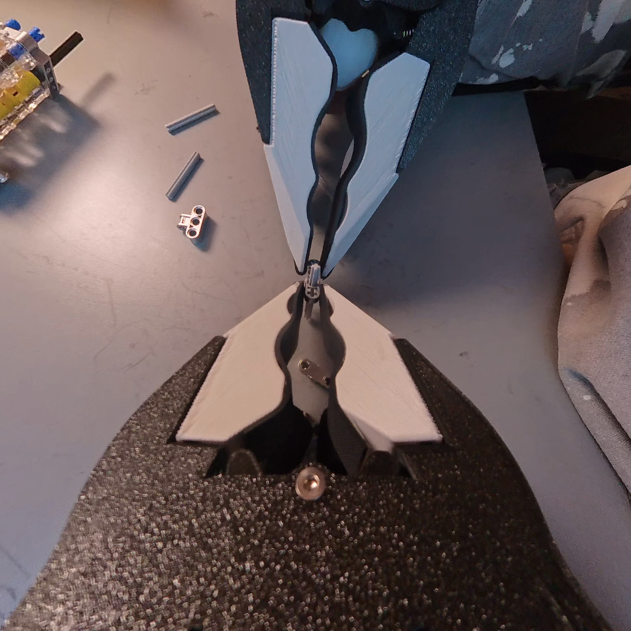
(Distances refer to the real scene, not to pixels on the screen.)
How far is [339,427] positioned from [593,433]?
0.182m

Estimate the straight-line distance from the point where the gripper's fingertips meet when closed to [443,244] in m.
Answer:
0.104

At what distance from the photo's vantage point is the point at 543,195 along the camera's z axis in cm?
21.0

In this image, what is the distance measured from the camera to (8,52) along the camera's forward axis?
0.484 ft

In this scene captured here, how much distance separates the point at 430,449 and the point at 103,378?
6.39 inches

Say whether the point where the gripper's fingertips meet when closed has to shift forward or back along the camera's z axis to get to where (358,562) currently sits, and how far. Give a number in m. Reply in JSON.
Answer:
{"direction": "back", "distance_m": 0.110}

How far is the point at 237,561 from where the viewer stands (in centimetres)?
4.2

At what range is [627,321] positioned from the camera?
141 mm

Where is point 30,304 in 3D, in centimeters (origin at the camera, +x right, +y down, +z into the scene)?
(-16.0, -0.6, 14.8)

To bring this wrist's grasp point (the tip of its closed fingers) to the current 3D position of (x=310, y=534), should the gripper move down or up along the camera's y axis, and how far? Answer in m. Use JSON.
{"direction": "down", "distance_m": 0.052}

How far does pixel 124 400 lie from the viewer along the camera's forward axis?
0.462 ft

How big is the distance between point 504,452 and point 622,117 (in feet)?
1.474

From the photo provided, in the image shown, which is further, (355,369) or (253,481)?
(355,369)

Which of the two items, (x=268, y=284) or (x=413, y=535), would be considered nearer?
(x=413, y=535)

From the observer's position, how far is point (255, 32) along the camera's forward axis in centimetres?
10.1

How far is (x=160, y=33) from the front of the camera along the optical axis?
21.3 cm

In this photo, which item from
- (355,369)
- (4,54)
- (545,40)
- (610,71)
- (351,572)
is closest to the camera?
(351,572)

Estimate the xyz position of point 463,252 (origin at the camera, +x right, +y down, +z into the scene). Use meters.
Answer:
(0.105, -0.045, 0.189)

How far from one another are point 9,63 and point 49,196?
0.070m

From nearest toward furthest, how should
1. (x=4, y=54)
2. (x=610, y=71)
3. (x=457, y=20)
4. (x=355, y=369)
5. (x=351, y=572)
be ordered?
(x=351, y=572) → (x=355, y=369) → (x=457, y=20) → (x=4, y=54) → (x=610, y=71)

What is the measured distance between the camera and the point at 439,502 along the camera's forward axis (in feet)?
0.162

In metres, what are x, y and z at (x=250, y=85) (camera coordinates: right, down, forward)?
(-0.027, -0.094, 0.108)

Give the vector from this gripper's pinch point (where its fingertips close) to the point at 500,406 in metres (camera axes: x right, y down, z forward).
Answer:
(0.112, 0.070, 0.009)

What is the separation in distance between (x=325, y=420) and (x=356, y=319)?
7.2 cm

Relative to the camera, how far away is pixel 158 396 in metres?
0.074

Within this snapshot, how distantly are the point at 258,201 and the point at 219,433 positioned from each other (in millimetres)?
160

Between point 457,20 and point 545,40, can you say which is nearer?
point 457,20
